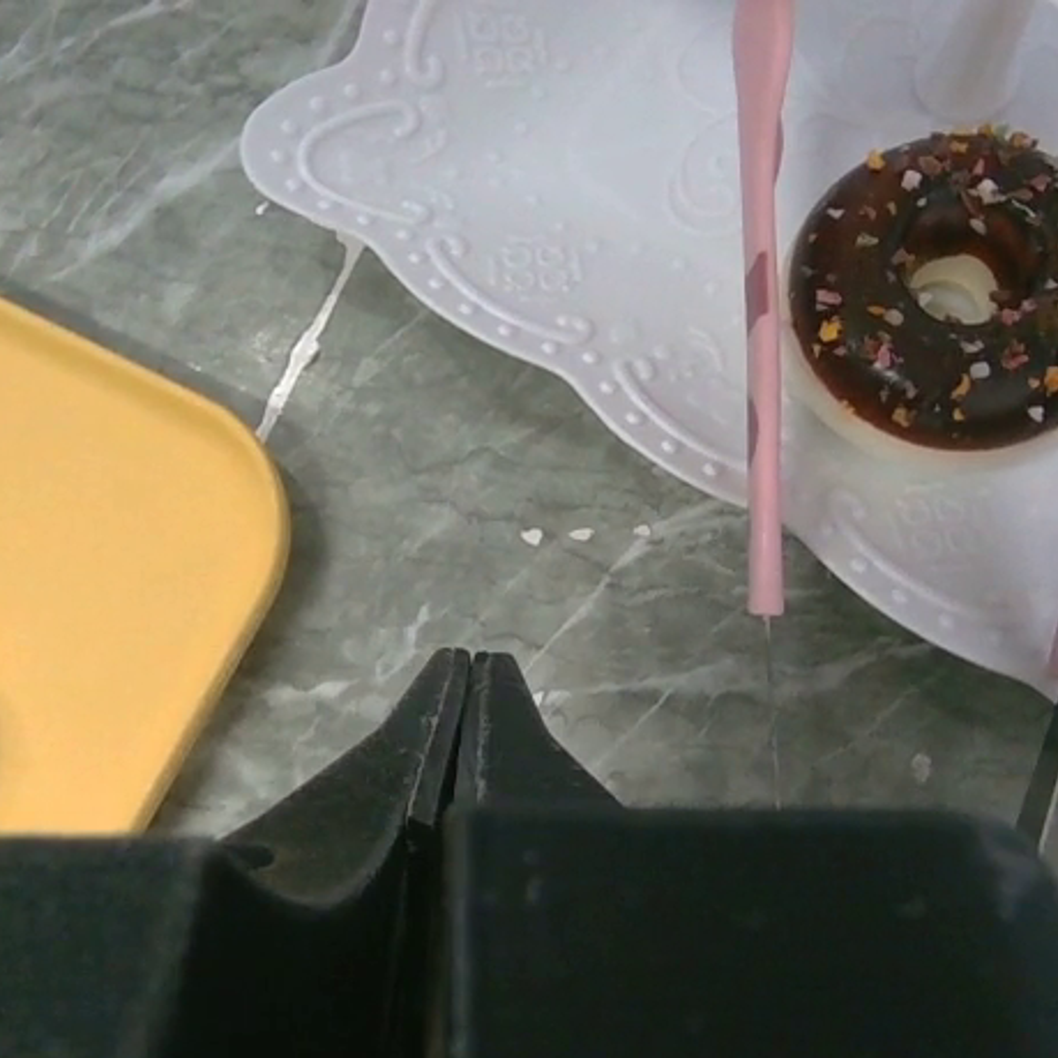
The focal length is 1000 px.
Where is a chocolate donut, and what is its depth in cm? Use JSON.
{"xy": [960, 206], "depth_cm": 19.7}
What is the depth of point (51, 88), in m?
0.27
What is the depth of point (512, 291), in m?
0.22
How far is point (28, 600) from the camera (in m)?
0.23
